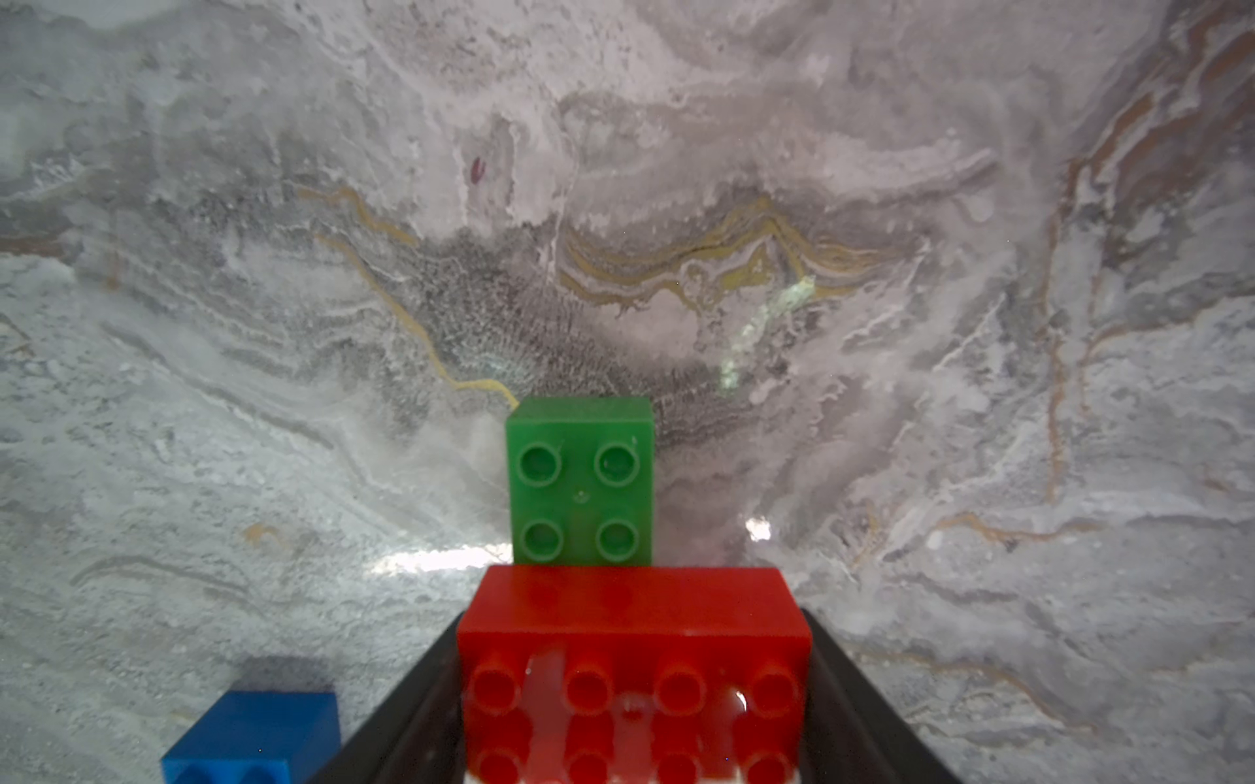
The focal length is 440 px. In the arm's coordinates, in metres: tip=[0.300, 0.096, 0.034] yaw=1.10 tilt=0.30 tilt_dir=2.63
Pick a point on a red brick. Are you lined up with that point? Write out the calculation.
Red brick: at (635, 686)
Where the gripper would land: (631, 634)
Gap right in the image ~ 0.000 m
Gap up in the image ~ 0.004 m
Image right, in the arm's axes = (cos(yaw), sin(yaw)) = (cos(1.10), sin(1.10)) = (0.454, 0.891)
Image up, in the arm's axes = (-sin(yaw), cos(yaw)) = (-0.891, 0.454)
Move = gap right * image right + gap up * image up = 0.000 * (0.454, 0.891) + 0.004 * (-0.891, 0.454) = (-0.004, 0.002) m
Target = tip + move = (0.300, 0.096) + (-0.004, 0.002) = (0.296, 0.098) m
Length of the move = sqrt((-0.004)**2 + 0.002**2) = 0.004 m
Lined up (within 0.02 m)? 0.004 < 0.02, so yes
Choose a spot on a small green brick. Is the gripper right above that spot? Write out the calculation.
Small green brick: at (580, 481)
Where the gripper would land: (631, 634)
Gap right in the image ~ -0.011 m
Gap up in the image ~ 0.031 m
Image right, in the arm's axes = (cos(yaw), sin(yaw)) = (cos(1.10), sin(1.10)) = (0.454, 0.891)
Image up, in the arm's axes = (-sin(yaw), cos(yaw)) = (-0.891, 0.454)
Move = gap right * image right + gap up * image up = -0.011 * (0.454, 0.891) + 0.031 * (-0.891, 0.454) = (-0.033, 0.004) m
Target = tip + move = (0.300, 0.096) + (-0.033, 0.004) = (0.267, 0.100) m
Length of the move = sqrt((-0.033)**2 + 0.004**2) = 0.033 m
Lined up (within 0.02 m)? 0.033 >= 0.02, so no
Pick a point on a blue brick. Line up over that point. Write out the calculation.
Blue brick: at (251, 737)
Where the gripper would land: (631, 634)
Gap right in the image ~ -0.099 m
Gap up in the image ~ -0.041 m
Image right, in the arm's axes = (cos(yaw), sin(yaw)) = (cos(1.10), sin(1.10)) = (0.454, 0.891)
Image up, in the arm's axes = (-sin(yaw), cos(yaw)) = (-0.891, 0.454)
Move = gap right * image right + gap up * image up = -0.099 * (0.454, 0.891) + (-0.041) * (-0.891, 0.454) = (-0.008, -0.107) m
Target = tip + move = (0.300, 0.096) + (-0.008, -0.107) = (0.292, -0.011) m
Length of the move = sqrt((-0.008)**2 + (-0.107)**2) = 0.107 m
Lined up already (within 0.02 m)? 0.107 >= 0.02, so no
